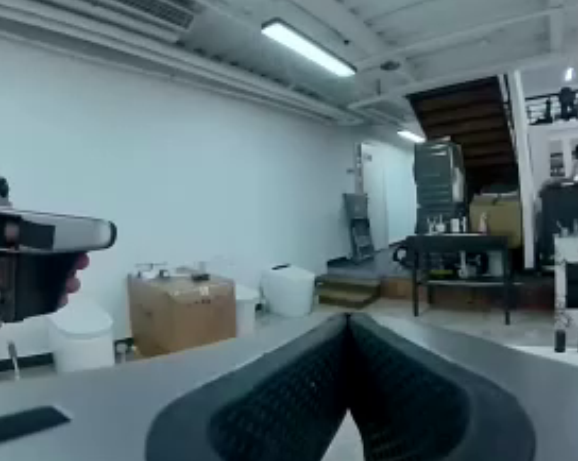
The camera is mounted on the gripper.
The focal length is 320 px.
Question: Please tell me the depth of point (137, 270) as seen from the camera. Reply in plain English.
Answer: Point (137, 270) sits about 2.74 m away.

Question: Need depth of point (105, 75) from the camera. Reply in plain English.
Answer: About 2.43 m.

Question: How far from the camera would you say point (281, 241) is? Reply in plain English.
Answer: 3.96 m or so.

Question: What's the straight distance from point (281, 241) over to point (542, 281)? Reply in plain English.
Answer: Approximately 2.91 m.

Question: How far do you reckon point (137, 270) is from point (372, 171)? Reply in plain English.
Answer: Somewhere around 4.02 m.

Question: For the log: distance between point (154, 349) and point (498, 192)? Reply in plain English.
Answer: That's roughly 3.93 m.

Question: am i right that point (154, 349) is further from camera than point (498, 192)
True or false?
Answer: False.

